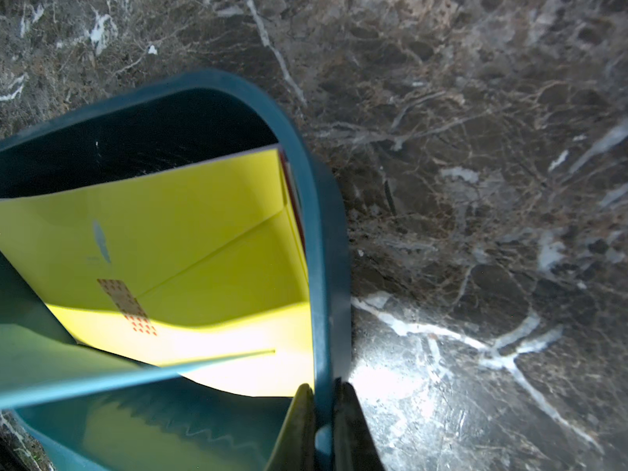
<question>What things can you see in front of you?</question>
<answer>I can see a teal container with a yellow envelope in it, on a dark marbled surface, and the tips of my gripper.</answer>
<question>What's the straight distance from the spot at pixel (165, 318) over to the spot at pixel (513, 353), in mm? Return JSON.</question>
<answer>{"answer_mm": 169}</answer>
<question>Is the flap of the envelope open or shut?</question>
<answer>The envelope's flap is shut.</answer>
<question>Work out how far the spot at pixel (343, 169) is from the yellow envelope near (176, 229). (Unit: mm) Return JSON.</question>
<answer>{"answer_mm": 85}</answer>
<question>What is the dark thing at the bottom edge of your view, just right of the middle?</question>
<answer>Your gripper's fingers</answer>
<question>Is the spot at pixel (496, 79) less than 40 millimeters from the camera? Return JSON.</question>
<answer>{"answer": false}</answer>
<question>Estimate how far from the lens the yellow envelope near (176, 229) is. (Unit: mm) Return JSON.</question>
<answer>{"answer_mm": 118}</answer>
